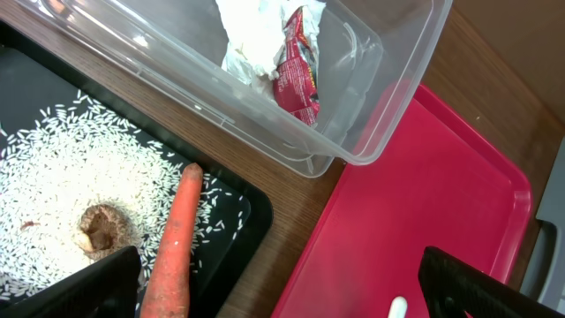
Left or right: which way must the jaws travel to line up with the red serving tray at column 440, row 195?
right

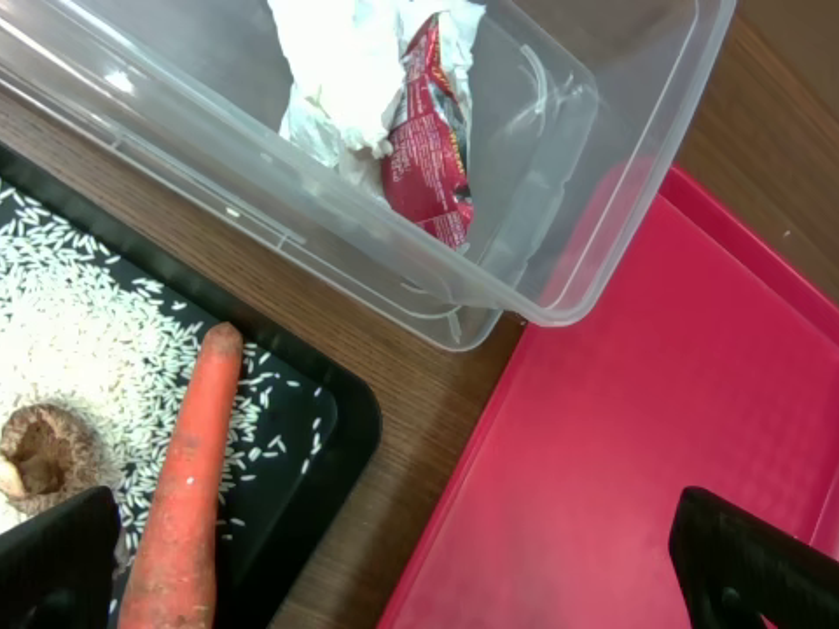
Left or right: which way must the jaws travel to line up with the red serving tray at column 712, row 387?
right

